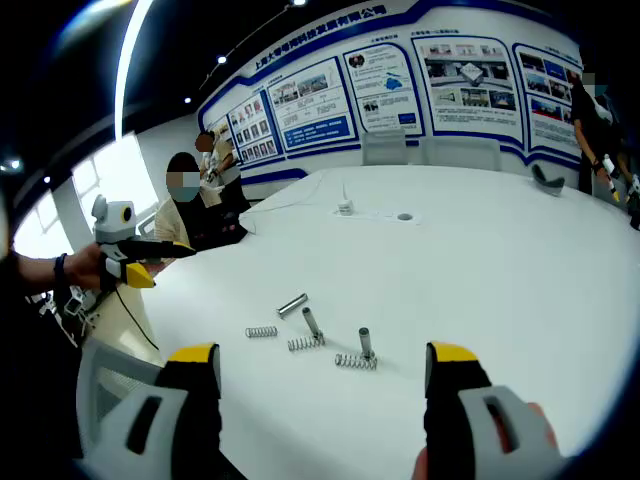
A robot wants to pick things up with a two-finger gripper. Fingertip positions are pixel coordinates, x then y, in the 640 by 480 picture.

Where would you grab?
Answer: [[353, 353], [381, 344]]

